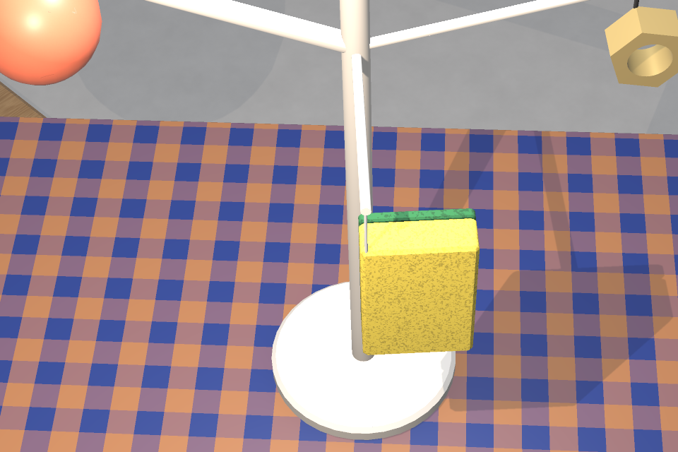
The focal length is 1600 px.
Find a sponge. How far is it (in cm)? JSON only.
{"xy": [418, 281], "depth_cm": 83.7}
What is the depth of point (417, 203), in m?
1.191
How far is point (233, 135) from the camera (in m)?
1.238
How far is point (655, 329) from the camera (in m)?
1.115
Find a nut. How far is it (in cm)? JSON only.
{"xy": [638, 35], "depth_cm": 83.6}
